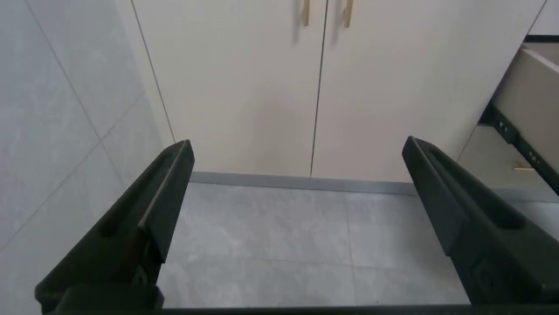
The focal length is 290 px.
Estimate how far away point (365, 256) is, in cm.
82.1
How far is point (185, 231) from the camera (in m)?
0.872
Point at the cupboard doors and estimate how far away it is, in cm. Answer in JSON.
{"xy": [262, 79], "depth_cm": 67.4}
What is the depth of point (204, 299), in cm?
72.5
